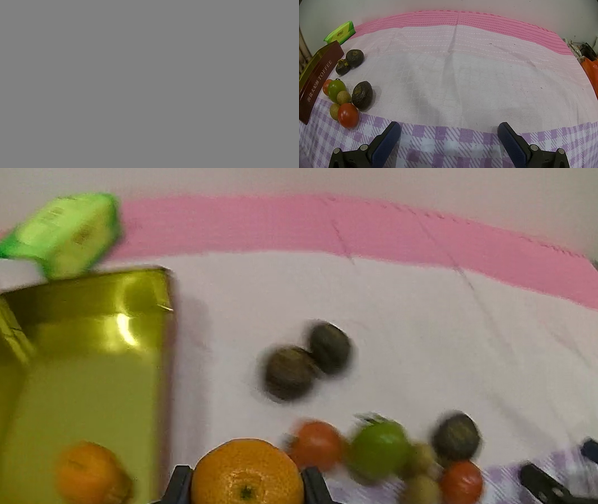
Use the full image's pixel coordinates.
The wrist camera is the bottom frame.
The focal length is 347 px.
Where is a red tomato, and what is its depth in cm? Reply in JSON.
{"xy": [318, 445], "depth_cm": 19.1}
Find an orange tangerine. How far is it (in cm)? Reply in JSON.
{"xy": [248, 503], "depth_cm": 9.8}
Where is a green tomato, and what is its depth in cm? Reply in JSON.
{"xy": [380, 452], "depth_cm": 18.5}
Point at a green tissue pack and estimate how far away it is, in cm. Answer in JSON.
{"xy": [60, 234], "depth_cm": 27.0}
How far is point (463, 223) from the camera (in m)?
0.425
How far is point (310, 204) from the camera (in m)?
0.413
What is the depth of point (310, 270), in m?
0.327
